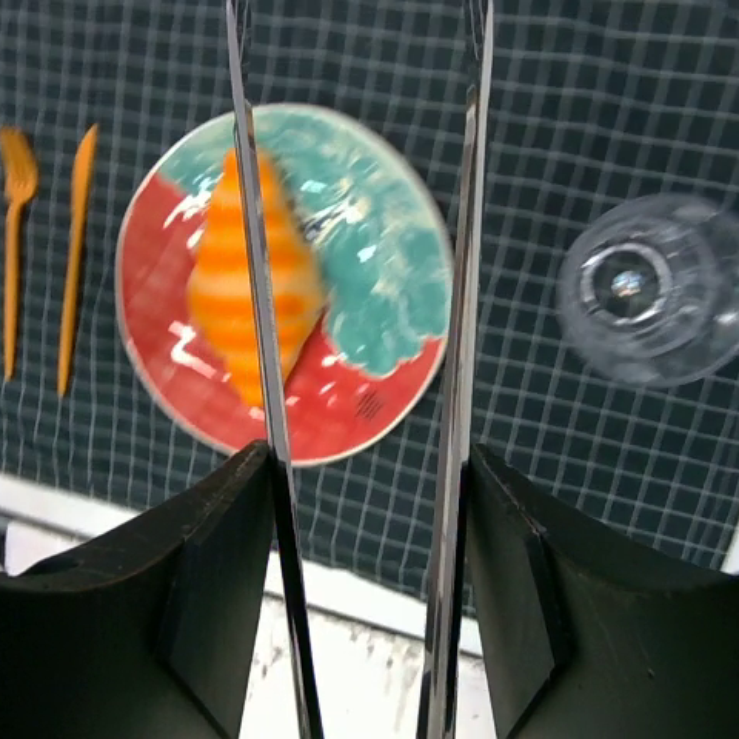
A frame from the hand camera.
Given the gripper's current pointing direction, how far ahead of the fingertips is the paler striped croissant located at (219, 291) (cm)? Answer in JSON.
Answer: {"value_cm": 17.5}
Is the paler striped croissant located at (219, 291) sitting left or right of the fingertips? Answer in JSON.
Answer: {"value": "left"}
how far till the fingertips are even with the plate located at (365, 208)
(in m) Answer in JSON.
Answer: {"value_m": 0.224}
